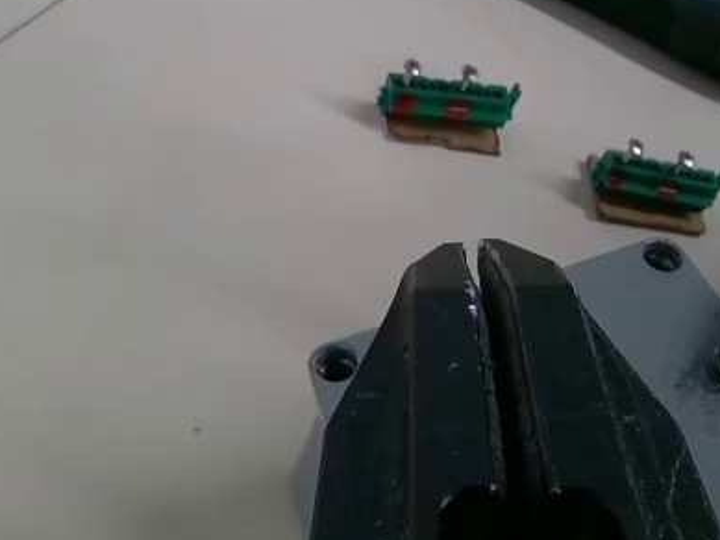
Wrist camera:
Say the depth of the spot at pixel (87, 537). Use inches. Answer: 6.2in
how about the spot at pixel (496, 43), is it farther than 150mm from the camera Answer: Yes
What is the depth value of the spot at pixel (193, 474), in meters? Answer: 0.170m
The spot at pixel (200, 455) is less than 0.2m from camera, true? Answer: Yes
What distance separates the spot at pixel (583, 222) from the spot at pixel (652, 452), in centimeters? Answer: 19.5cm
